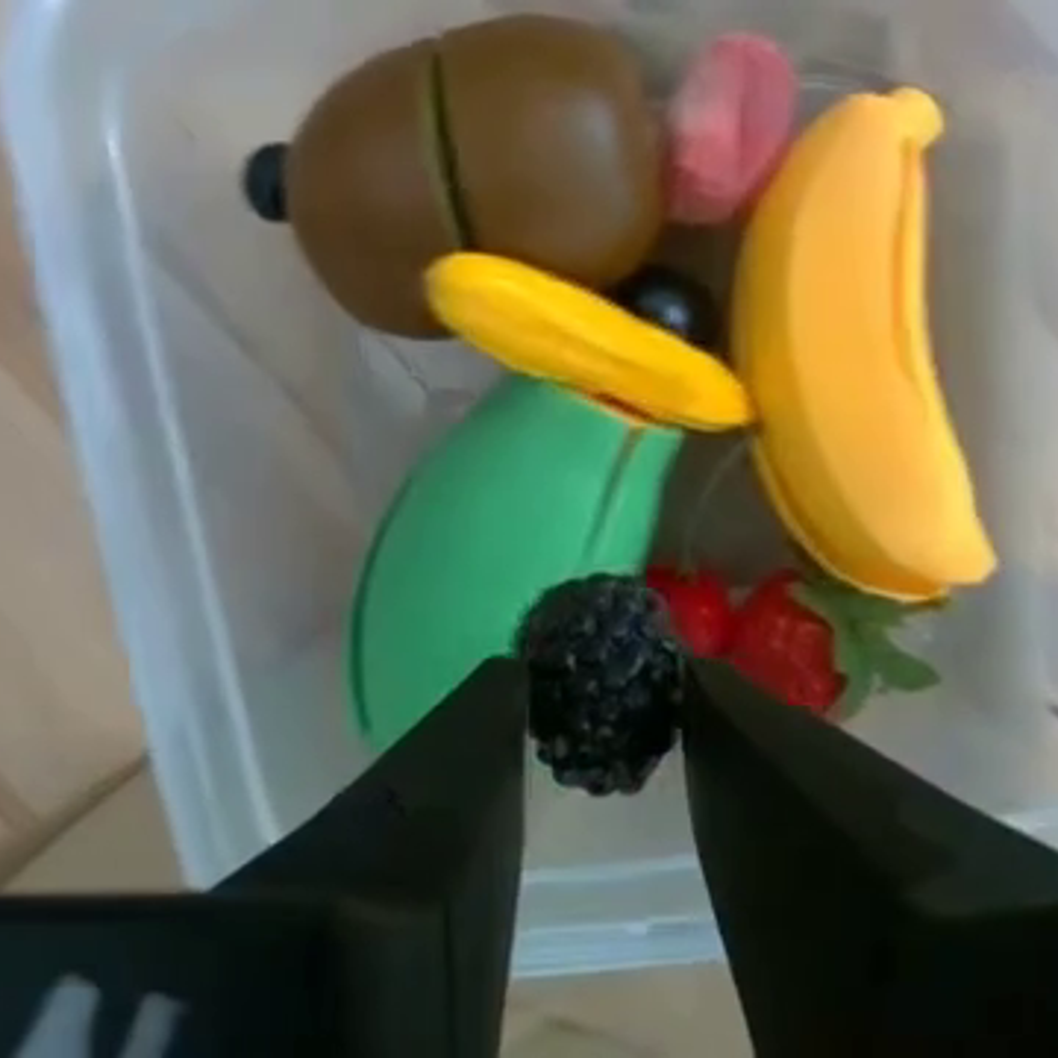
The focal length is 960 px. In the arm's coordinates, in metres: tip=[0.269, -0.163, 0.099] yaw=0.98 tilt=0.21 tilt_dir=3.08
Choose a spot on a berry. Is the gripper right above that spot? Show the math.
Berry: pixel (601, 650)
Spot straight below the gripper: (616, 692)
Offset right in the image ≈ -0.002 m
Offset up in the image ≈ 0.006 m
Image right, in the arm's axes = (cos(yaw), sin(yaw)) = (cos(0.98), sin(0.98)) = (0.557, 0.830)
Image up, in the arm's axes = (-sin(yaw), cos(yaw)) = (-0.830, 0.557)
Move = offset right × image right + offset up × image up = -0.002 × (0.557, 0.830) + 0.006 × (-0.830, 0.557) = (-0.006, 0.002) m
Goal = tip + move = (0.269, -0.163) + (-0.006, 0.002) = (0.263, -0.161) m
Length of the move = √((-0.006)² + 0.002²) = 0.006 m
Lined up (within 0.02 m)? 0.006 < 0.02, so yes
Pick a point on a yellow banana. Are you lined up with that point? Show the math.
Yellow banana: pixel (862, 465)
Spot straight below the gripper: (616, 692)
Offset right in the image ≈ 0.043 m
Offset up in the image ≈ 0.019 m
Image right, in the arm's axes = (cos(yaw), sin(yaw)) = (cos(0.98), sin(0.98)) = (0.557, 0.830)
Image up, in the arm's axes = (-sin(yaw), cos(yaw)) = (-0.830, 0.557)
Move = offset right × image right + offset up × image up = 0.043 × (0.557, 0.830) + 0.019 × (-0.830, 0.557) = (0.008, 0.046) m
Goal = tip + move = (0.269, -0.163) + (0.008, 0.046) = (0.277, -0.117) m
Length of the move = √(0.008² + 0.046²) = 0.047 m
Lined up (within 0.02 m)? 0.047 ≥ 0.02, so no
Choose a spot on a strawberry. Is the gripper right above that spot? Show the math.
Strawberry: pixel (815, 650)
Spot straight below the gripper: (616, 692)
Offset right in the image ≈ 0.041 m
Offset up in the image ≈ -0.021 m (as if seen from straight overhead; perspective puts the point's pixel above the landing spot)
Image right, in the arm's axes = (cos(yaw), sin(yaw)) = (cos(0.98), sin(0.98)) = (0.557, 0.830)
Image up, in the arm's axes = (-sin(yaw), cos(yaw)) = (-0.830, 0.557)
Move = offset right × image right + offset up × image up = 0.041 × (0.557, 0.830) + (-0.021) × (-0.830, 0.557) = (0.040, 0.022) m
Goal = tip + move = (0.269, -0.163) + (0.040, 0.022) = (0.309, -0.141) m
Length of the move = √(0.040² + 0.022²) = 0.046 m
Lined up (within 0.02 m)? 0.046 ≥ 0.02, so no
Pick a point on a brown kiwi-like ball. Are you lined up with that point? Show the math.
Brown kiwi-like ball: pixel (371, 216)
Spot straight below the gripper: (616, 692)
Offset right in the image ≈ -0.042 m
Offset up in the image ≈ 0.061 m
Image right, in the arm's axes = (cos(yaw), sin(yaw)) = (cos(0.98), sin(0.98)) = (0.557, 0.830)
Image up, in the arm's axes = (-sin(yaw), cos(yaw)) = (-0.830, 0.557)
Move = offset right × image right + offset up × image up = -0.042 × (0.557, 0.830) + 0.061 × (-0.830, 0.557) = (-0.074, -0.001) m
Goal = tip + move = (0.269, -0.163) + (-0.074, -0.001) = (0.195, -0.164) m
Length of the move = √((-0.074)² + (-0.001)²) = 0.074 m
Lined up (within 0.02 m)? 0.074 ≥ 0.02, so no
